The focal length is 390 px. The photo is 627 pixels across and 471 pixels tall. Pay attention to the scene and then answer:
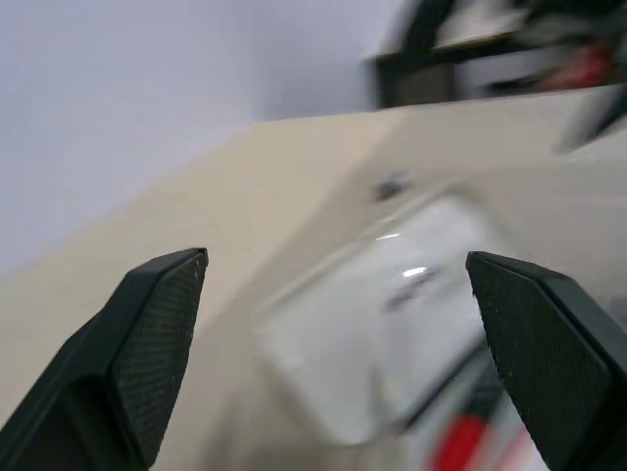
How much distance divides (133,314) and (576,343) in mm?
74

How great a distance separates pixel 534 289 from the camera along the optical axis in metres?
0.073

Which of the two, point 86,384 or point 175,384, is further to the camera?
point 175,384

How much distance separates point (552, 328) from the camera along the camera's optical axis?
68 millimetres

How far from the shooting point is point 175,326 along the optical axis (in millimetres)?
80

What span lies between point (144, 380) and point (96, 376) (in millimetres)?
11

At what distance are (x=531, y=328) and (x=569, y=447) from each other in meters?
0.021

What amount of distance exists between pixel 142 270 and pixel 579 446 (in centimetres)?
8.4

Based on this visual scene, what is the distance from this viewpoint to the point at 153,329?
69 mm

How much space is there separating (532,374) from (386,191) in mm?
411

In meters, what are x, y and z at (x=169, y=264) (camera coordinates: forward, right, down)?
(0.081, -0.030, 0.006)

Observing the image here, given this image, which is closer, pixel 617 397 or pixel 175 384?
pixel 617 397

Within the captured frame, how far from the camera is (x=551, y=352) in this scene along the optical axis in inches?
2.71

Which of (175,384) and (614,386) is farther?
(175,384)

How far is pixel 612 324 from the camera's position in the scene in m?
0.064

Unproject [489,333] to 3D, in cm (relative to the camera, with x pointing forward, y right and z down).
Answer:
(9.6, 4.5, 2.4)

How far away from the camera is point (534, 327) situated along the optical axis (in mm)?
74

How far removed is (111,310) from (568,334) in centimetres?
7.8

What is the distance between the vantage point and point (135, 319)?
0.207 ft

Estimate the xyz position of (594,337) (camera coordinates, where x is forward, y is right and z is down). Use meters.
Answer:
(0.061, 0.046, 0.016)

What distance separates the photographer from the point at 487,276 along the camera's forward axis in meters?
0.094
